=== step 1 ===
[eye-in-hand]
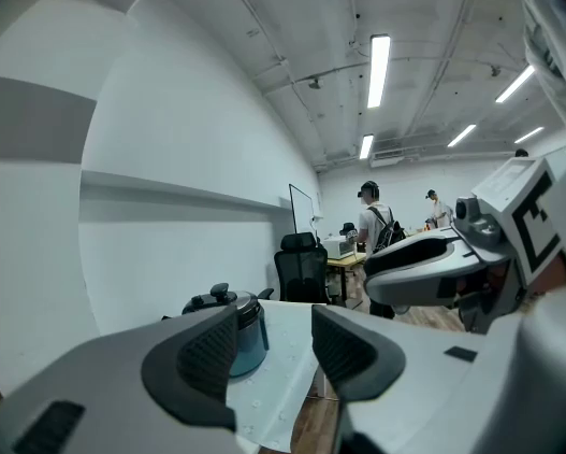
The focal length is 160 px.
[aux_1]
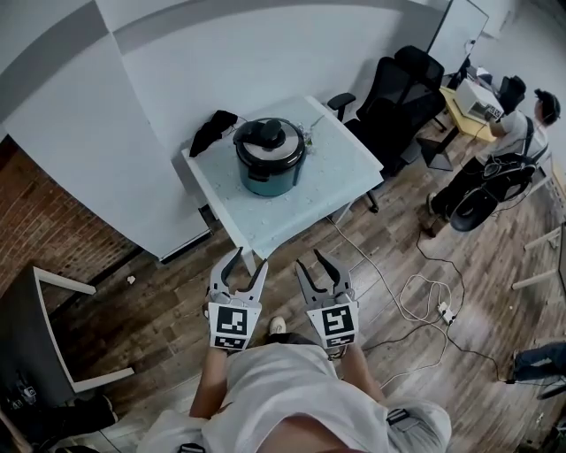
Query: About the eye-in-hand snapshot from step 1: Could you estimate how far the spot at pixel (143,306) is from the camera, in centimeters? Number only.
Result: 53
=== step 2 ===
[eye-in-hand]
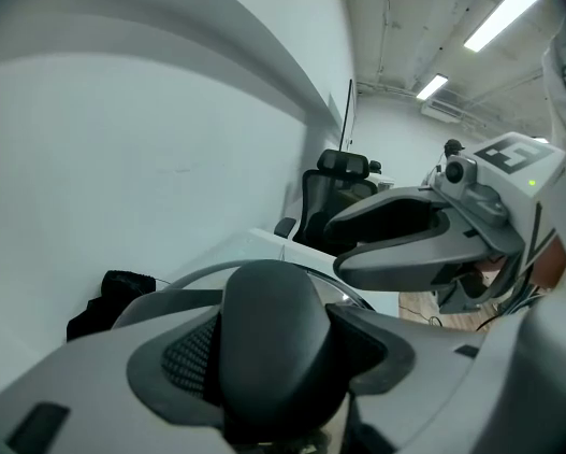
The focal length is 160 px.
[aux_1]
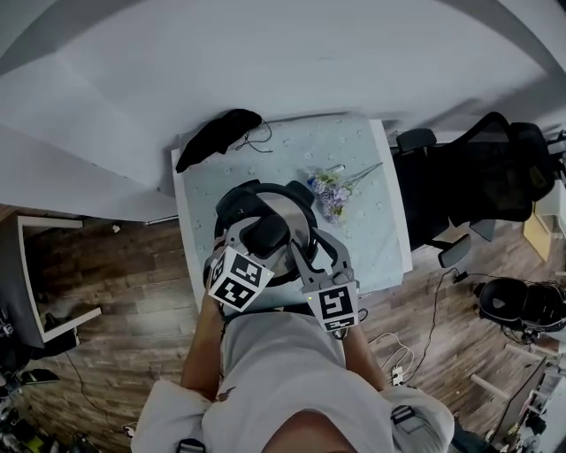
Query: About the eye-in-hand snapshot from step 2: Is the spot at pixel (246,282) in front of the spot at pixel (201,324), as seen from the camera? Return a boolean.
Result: False
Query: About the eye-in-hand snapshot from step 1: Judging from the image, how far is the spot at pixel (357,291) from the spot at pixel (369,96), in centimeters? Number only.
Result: 304
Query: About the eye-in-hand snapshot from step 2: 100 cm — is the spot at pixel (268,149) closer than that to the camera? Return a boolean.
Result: True
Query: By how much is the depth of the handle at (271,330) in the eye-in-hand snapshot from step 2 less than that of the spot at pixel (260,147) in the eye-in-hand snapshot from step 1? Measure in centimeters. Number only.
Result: 148
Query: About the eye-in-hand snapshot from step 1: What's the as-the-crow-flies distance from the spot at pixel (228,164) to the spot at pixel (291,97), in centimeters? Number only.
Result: 195
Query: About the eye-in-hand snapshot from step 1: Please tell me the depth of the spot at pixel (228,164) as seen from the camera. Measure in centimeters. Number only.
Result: 104
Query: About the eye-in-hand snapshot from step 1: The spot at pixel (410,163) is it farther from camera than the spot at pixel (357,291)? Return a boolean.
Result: True
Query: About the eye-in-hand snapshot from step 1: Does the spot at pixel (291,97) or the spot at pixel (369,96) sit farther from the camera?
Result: spot at pixel (291,97)
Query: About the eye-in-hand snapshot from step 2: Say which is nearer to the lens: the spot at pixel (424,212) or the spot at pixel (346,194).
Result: spot at pixel (424,212)
